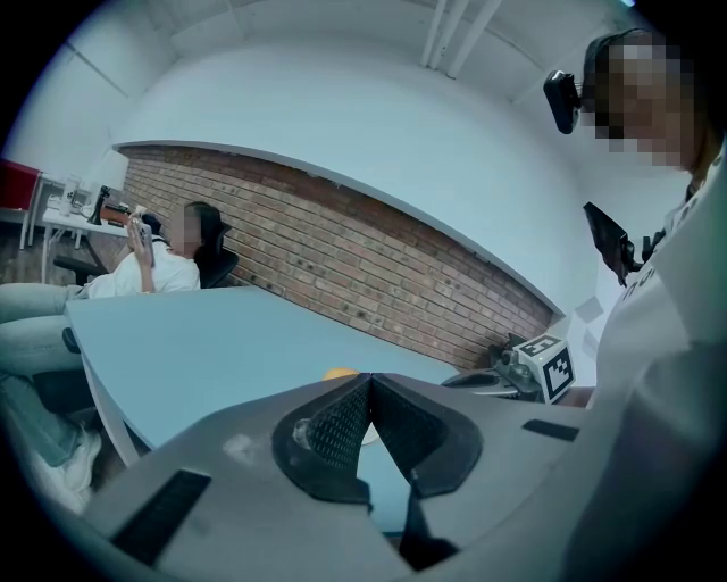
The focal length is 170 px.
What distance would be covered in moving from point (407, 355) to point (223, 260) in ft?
3.168

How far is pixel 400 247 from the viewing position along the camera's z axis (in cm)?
89.0

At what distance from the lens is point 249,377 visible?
0.835ft

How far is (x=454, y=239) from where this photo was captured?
85.6cm

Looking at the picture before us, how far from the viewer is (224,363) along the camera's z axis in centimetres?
25.0

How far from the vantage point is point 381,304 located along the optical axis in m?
0.892

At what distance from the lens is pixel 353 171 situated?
0.719 metres

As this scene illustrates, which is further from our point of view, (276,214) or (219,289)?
(276,214)

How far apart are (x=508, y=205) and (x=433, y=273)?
2.139 feet

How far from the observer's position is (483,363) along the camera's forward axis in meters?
0.965

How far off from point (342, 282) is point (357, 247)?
198 mm

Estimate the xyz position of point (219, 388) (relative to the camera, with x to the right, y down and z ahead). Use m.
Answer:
(-0.225, 0.152, 0.197)

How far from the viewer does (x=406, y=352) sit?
2.754 ft

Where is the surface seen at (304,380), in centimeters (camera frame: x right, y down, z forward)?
(-12.7, 18.9, 32.6)

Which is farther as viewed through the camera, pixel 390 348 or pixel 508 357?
pixel 390 348

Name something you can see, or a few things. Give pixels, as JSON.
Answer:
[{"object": "food", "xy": [339, 373]}]

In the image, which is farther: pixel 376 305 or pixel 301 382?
pixel 376 305

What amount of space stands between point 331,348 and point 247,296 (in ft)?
1.379
